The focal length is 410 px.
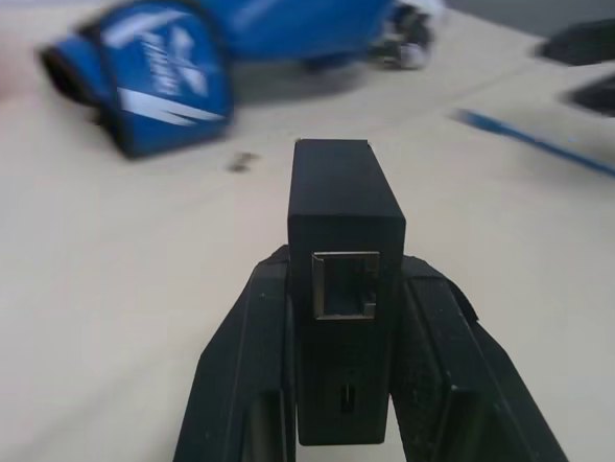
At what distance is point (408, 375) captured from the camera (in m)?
0.072

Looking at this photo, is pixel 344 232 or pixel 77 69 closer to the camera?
pixel 344 232

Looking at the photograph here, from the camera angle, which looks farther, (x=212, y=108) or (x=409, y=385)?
(x=212, y=108)

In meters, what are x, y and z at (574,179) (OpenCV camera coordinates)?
(0.192, -0.037, 0.294)

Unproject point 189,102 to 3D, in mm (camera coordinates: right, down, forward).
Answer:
(-74, -81, 256)

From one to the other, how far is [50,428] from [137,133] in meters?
0.168

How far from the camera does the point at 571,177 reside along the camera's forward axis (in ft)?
0.973

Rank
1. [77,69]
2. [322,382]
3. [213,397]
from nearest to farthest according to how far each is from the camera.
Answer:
[213,397] → [322,382] → [77,69]

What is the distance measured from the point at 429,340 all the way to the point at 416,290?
1.1 centimetres

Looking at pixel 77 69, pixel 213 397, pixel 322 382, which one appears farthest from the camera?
pixel 77 69

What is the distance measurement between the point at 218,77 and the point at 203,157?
0.052m

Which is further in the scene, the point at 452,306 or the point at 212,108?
the point at 212,108

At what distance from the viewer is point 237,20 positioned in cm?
27.0

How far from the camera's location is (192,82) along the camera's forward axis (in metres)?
0.255

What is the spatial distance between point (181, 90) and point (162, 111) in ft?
0.058

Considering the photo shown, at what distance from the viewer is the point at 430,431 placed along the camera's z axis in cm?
6.4

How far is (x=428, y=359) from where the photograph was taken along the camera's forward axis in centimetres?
6.3

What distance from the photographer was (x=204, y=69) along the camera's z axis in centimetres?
25.8

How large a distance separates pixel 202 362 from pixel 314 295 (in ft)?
0.073

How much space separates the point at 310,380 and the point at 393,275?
2.7 cm

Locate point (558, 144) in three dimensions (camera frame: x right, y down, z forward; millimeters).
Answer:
(203, -70, 333)

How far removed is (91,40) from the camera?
244 millimetres

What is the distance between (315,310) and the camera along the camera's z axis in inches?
2.93
